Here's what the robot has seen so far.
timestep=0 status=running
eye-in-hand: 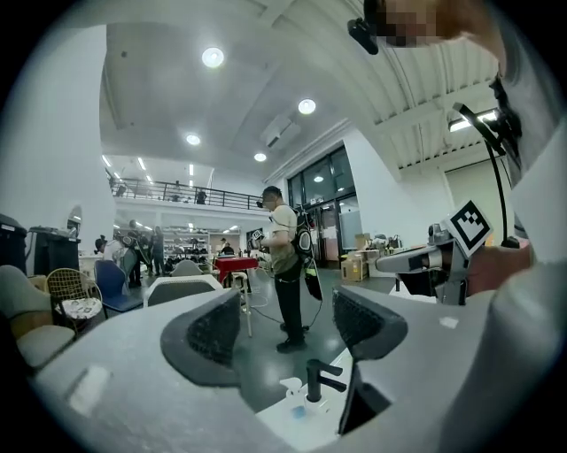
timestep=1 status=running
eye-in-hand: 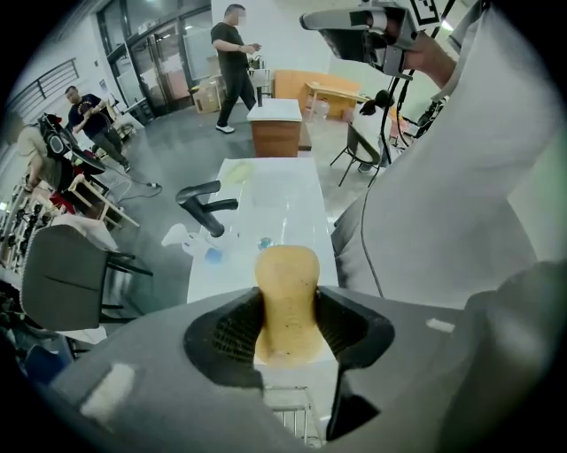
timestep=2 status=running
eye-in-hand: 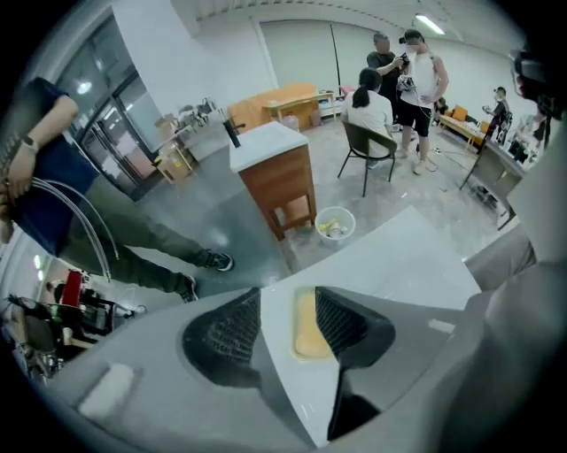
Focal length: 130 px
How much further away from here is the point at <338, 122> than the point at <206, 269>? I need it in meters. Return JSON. {"estimate_m": 1.75}
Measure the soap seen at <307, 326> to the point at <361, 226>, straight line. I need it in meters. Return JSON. {"estimate_m": 1.13}
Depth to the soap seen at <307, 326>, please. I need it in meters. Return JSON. {"estimate_m": 0.19}
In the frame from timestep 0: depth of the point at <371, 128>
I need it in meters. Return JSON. {"estimate_m": 1.34}
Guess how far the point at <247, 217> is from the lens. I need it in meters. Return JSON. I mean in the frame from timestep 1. {"estimate_m": 0.50}
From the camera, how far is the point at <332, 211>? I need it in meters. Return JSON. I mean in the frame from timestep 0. {"estimate_m": 4.69}
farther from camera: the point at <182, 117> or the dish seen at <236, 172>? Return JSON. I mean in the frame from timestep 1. {"estimate": "point at <182, 117>"}
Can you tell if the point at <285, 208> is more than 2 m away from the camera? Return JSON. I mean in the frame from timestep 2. {"estimate": false}
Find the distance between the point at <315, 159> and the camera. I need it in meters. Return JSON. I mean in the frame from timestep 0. {"estimate_m": 5.19}
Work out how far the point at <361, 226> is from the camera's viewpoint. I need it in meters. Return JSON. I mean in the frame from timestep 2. {"estimate_m": 1.11}
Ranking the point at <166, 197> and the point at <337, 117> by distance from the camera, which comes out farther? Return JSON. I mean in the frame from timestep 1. {"estimate": "point at <337, 117>"}
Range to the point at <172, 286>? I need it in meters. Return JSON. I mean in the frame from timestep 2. {"estimate_m": 0.63}
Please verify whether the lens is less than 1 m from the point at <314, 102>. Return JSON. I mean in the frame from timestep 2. {"estimate": false}
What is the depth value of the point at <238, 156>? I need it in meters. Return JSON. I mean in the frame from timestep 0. {"estimate_m": 6.33}
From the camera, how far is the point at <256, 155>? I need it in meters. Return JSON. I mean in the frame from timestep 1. {"estimate_m": 1.15}
